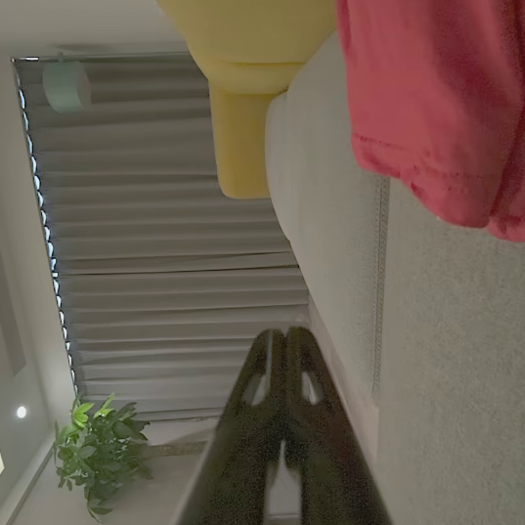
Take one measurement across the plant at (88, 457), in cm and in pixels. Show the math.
Real size ~ 69.3 cm
Opposite edges: (59, 483), (135, 418)
Apparent size = sqrt((135 - 59)**2 + (483 - 418)**2) = 100 px
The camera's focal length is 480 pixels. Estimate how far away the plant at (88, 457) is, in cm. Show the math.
Depth = focal length * real size / apparent size = 480 * 69.3 / 100 = 332.6 cm
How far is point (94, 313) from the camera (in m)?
3.972
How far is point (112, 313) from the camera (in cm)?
398.0
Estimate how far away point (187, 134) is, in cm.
353.8
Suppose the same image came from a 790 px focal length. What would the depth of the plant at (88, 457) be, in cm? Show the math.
Depth = focal length * real size / apparent size = 790 * 69.3 / 100 = 547.5 cm
